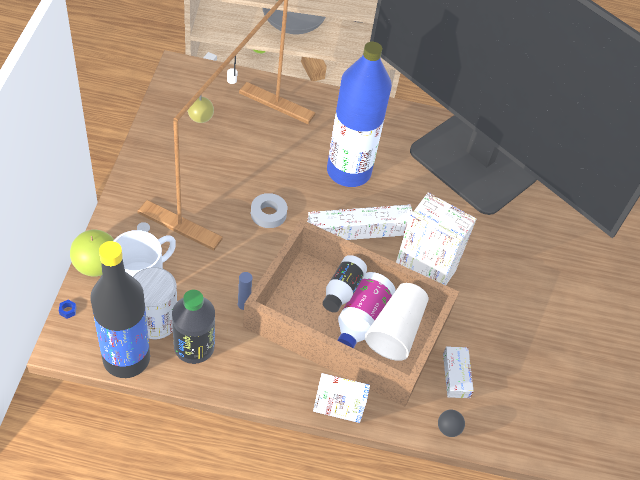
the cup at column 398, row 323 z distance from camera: 143 centimeters
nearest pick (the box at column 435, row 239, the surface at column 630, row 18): The box at column 435, row 239
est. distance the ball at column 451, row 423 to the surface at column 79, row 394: 100 centimeters
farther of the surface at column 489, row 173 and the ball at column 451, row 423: The surface at column 489, row 173
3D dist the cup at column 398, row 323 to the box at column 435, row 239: 16 centimeters
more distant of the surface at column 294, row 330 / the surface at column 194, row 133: The surface at column 194, row 133
